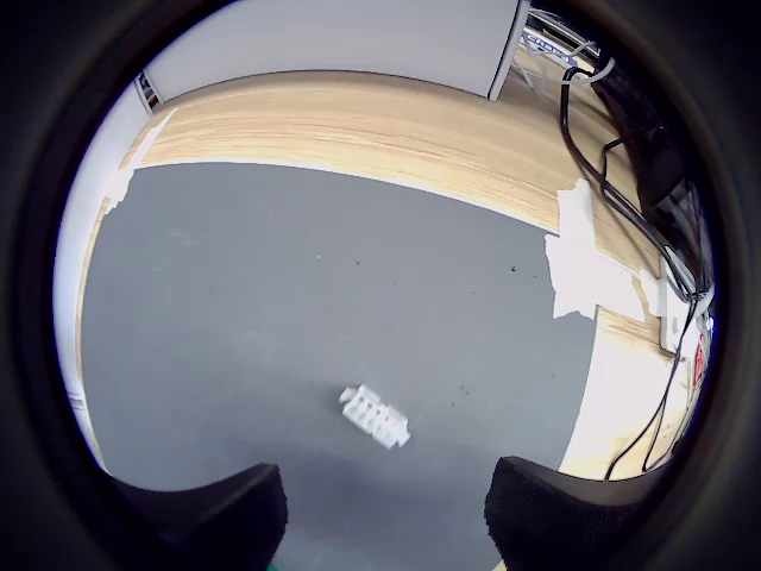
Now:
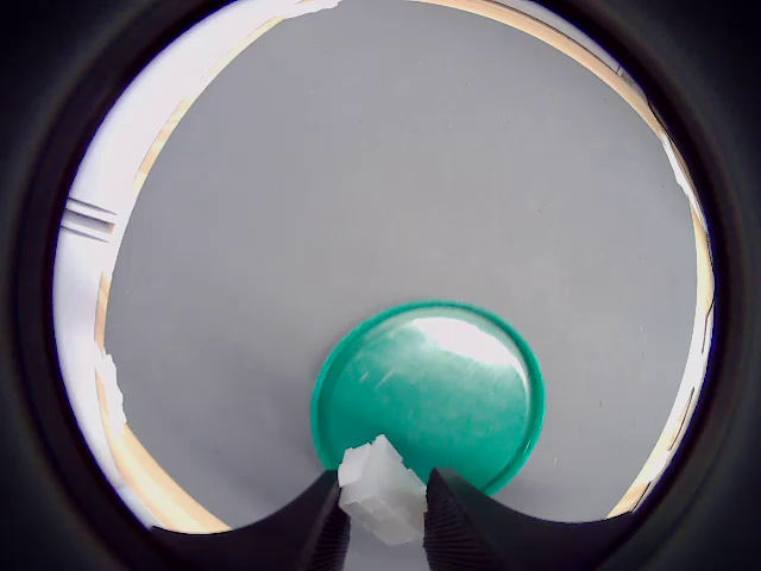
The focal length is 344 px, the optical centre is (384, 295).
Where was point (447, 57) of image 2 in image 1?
[160, 314]
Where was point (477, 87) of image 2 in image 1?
[176, 360]
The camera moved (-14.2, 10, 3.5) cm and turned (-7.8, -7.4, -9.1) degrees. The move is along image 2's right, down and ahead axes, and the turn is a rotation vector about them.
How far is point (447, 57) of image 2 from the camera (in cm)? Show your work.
Match in image 1: (160, 314)
Lens distortion: too large to triangulate
Depth by eye ≈ 12.7 cm
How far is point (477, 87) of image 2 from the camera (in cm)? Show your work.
Match in image 1: (176, 360)
Lens distortion: too large to triangulate
Depth by eye ≈ 12.4 cm
